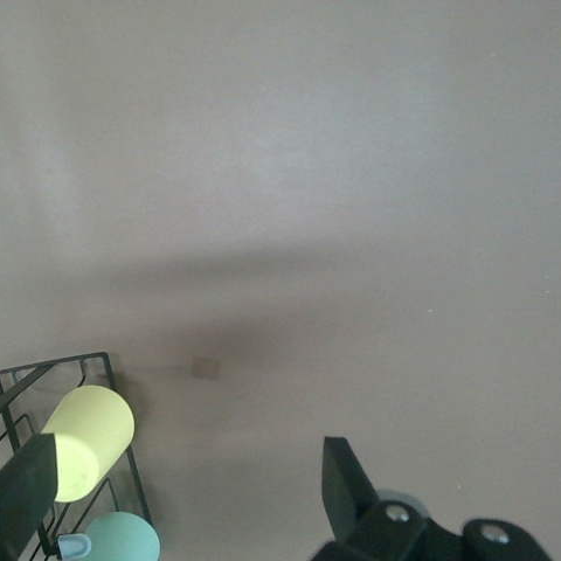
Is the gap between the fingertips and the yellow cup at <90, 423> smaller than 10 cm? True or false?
False
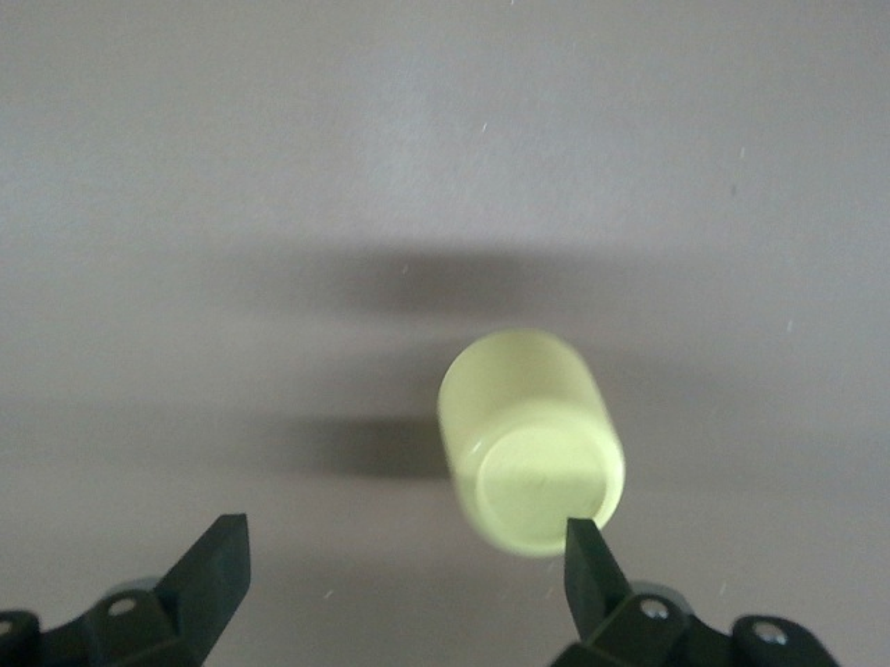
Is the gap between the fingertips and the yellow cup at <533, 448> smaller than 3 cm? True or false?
False
